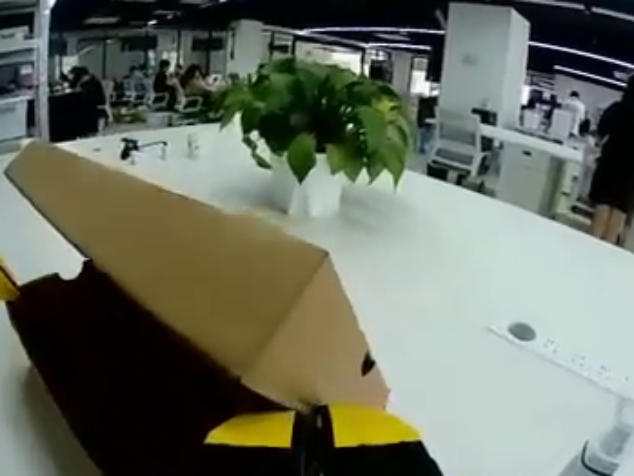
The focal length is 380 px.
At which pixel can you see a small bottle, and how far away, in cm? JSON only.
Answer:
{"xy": [604, 464], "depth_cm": 15.3}

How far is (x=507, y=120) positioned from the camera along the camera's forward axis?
489.7cm

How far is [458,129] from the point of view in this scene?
3.084 m

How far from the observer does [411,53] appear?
17.834 ft

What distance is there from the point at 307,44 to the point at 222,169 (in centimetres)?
551.2

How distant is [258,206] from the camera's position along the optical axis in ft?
2.472

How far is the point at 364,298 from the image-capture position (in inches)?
18.93

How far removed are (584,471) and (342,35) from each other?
638.1 cm

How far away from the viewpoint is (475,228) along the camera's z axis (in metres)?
0.755

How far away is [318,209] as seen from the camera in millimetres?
726

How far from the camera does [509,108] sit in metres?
4.833

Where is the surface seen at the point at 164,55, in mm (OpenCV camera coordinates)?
(-2585, -3107, 5616)

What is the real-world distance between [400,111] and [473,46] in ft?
17.043

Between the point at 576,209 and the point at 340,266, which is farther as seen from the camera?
the point at 576,209

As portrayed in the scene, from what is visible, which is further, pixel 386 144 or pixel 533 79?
pixel 533 79

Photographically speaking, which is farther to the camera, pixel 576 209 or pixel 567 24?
pixel 567 24

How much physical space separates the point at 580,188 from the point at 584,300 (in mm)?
2485

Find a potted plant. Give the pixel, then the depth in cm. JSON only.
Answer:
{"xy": [315, 126], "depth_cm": 61.3}

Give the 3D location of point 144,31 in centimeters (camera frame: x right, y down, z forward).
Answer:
(-292.8, -351.5, 536.2)
